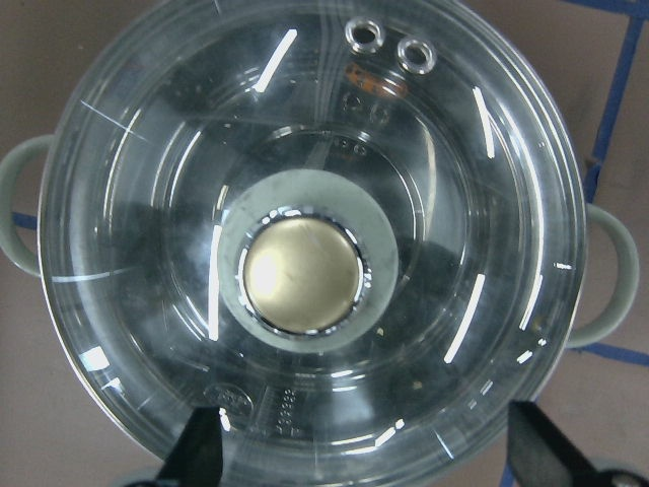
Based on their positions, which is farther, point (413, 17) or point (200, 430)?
point (413, 17)

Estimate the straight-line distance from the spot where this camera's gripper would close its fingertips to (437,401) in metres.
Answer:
0.088

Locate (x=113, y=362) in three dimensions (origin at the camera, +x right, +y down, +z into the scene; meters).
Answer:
(-0.103, 0.058, 0.221)

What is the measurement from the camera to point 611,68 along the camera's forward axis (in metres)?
0.325

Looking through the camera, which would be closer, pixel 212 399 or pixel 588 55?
pixel 212 399

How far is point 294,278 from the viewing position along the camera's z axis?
0.149 meters

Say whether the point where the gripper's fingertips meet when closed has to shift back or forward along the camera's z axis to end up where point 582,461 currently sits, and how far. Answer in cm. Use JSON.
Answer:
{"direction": "back", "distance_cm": 4.8}

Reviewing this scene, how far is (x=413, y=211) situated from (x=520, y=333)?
0.332ft

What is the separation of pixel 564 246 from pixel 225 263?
0.150 m

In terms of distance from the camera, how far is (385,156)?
0.292 metres

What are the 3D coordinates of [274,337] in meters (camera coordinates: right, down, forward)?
(-0.019, 0.033, 0.161)

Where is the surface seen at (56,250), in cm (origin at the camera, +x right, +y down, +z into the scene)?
(-12.4, 0.4, 21.1)

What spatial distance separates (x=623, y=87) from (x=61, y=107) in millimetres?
399

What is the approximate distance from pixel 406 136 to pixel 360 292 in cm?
15.2

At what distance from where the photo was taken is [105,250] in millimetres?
225

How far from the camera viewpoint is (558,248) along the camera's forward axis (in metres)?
0.213

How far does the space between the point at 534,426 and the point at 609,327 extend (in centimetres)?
12.5

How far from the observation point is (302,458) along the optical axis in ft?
0.754

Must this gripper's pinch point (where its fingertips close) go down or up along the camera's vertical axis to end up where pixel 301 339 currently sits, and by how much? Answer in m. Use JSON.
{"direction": "up", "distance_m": 0.027}

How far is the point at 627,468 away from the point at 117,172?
40.8 cm

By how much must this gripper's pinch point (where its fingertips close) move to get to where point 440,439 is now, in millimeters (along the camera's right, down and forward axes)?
(41, 34, 61)

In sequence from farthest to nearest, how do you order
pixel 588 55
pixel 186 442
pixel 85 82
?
pixel 588 55 > pixel 85 82 > pixel 186 442

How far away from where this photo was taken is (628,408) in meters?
0.351

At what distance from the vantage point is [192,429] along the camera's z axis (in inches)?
5.06

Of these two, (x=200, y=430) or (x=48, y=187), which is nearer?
(x=200, y=430)

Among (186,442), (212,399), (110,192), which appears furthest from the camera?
(212,399)

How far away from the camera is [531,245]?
0.724 feet
